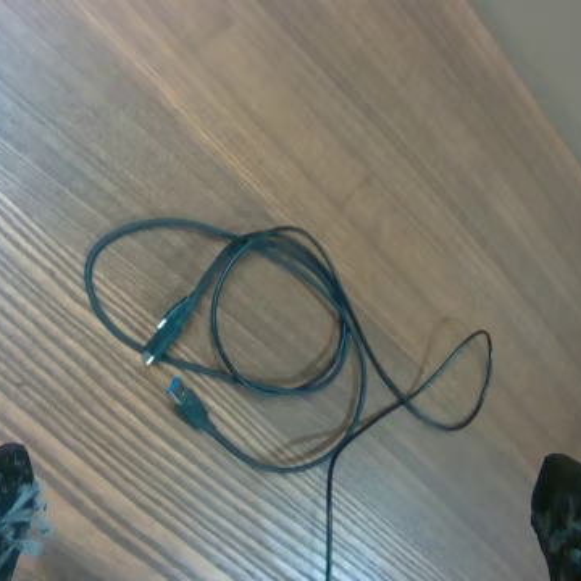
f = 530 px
Moving straight along its axis, the tool tip reaches the level of the small plug at (188, 404) after 20 centimetres.
In the left-right direction, the small plug at (188, 404) is displaced from the claw by 7 centimetres to the left.
